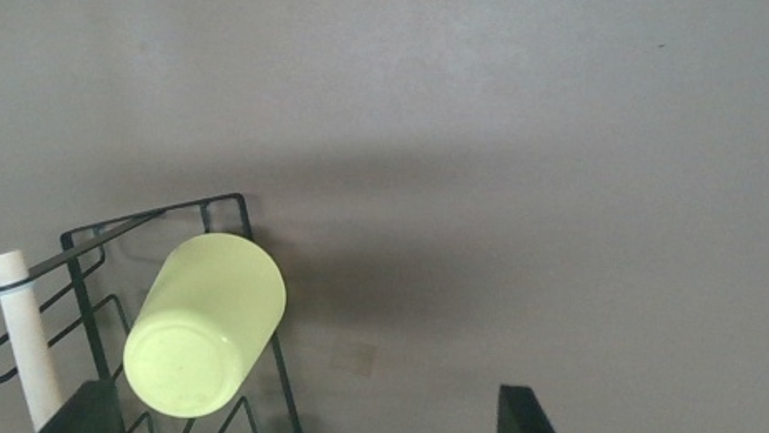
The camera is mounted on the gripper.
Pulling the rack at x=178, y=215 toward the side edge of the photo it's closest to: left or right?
left
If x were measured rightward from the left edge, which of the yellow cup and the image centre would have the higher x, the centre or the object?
the centre
